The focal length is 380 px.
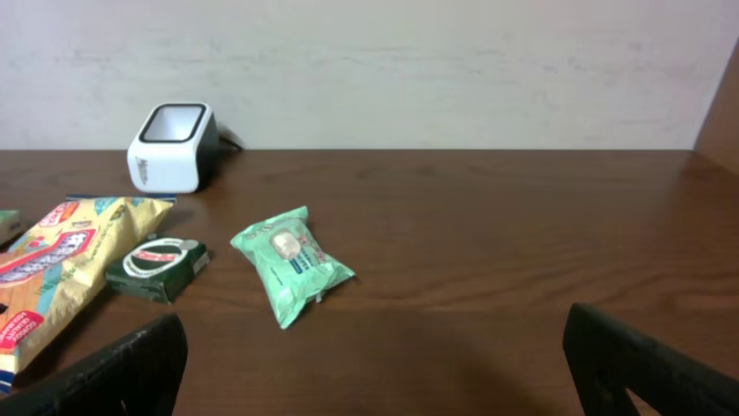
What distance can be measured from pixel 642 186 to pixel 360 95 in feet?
1.38

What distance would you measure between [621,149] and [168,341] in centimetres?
72.7

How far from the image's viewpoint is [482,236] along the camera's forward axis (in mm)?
413

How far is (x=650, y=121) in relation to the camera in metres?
0.60

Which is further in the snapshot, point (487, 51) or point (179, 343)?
point (487, 51)

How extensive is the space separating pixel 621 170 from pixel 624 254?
228 mm

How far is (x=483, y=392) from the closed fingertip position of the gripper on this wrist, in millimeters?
205

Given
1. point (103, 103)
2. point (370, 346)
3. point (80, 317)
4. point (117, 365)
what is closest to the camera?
point (117, 365)

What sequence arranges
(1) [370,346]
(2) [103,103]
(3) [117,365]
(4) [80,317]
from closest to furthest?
(3) [117,365], (1) [370,346], (4) [80,317], (2) [103,103]

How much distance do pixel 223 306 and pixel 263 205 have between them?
169mm

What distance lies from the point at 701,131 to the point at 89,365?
0.82m

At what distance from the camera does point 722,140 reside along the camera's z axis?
1.872ft

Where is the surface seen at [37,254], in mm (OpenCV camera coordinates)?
(-300, 44, 338)

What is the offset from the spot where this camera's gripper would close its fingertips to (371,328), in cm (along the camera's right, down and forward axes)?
(0.4, 6.5, 21.0)

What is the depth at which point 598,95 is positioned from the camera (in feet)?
1.90

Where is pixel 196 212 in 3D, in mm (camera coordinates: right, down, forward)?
(-206, 7, 455)

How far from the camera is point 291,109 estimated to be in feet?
1.92

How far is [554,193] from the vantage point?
49.5 cm

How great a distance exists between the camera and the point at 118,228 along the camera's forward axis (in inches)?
14.00

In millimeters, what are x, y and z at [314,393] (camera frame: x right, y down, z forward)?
(-35, 129, 257)

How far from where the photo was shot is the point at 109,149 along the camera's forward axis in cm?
61.6

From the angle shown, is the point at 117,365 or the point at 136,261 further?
the point at 136,261

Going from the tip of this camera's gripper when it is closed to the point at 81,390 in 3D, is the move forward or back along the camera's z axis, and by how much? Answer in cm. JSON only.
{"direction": "back", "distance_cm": 3.1}

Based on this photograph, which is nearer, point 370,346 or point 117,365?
point 117,365

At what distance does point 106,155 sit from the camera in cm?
60.1

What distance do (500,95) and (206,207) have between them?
45.6 centimetres

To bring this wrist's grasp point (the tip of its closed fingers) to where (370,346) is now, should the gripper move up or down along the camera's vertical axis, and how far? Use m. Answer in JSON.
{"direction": "down", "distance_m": 0.074}
